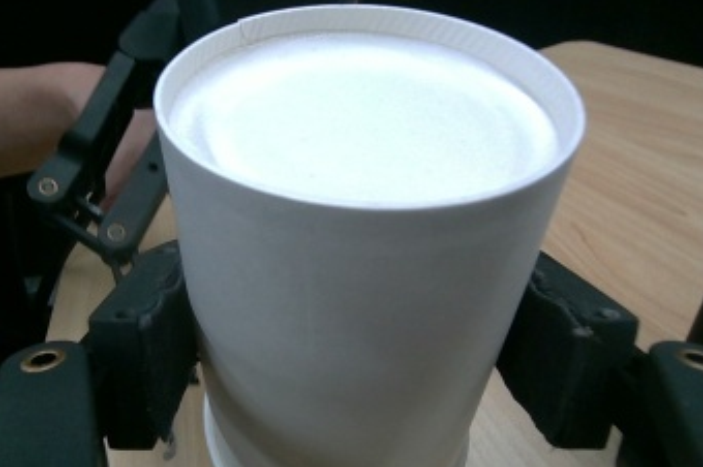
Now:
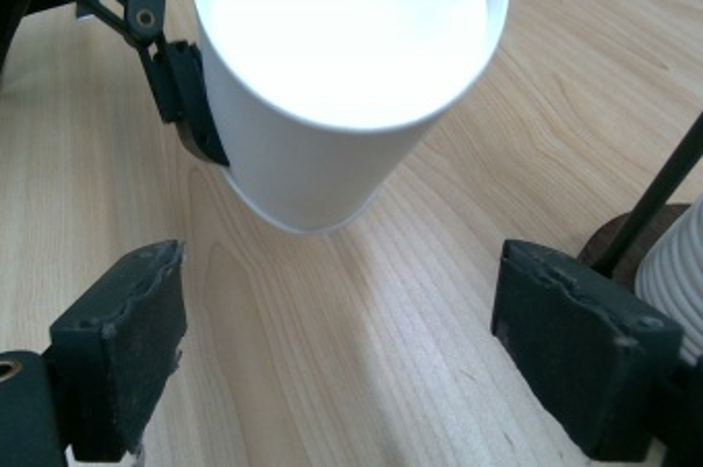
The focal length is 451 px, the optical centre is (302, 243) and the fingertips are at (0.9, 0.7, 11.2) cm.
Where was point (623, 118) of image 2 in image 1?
[650, 266]
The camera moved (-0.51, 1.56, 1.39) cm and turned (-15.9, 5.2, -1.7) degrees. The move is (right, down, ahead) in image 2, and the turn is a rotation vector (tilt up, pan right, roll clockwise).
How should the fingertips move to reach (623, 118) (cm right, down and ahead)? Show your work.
Same point in image 1: (650, 266)
Lens distortion: small
Corrected for the turn = (650, 266) rotated by (15.9, -5.2, 1.7) degrees = (596, 151)
Disparity in y = 151 - 118 = 33 px
Pixels from centre = 151 - 243 = -92 px
Depth = (focal length * move down - pixels from centre * move ahead) / disparity = (451 * 1.56 - (-92) * 1.39) / 33 = (703.56 - (-127.88)) / 33 = 831.44 / 33 = 25.2 cm
Right of the camera ~ 18.1 cm
Down from the camera ~ -7.1 cm
Offset = (right, down, depth) - fingertips = (18.1, -7.1, 25.2) - (0.9, 0.7, 11.2) = (17.2, -7.8, 14.0) cm
Between the fingers? no
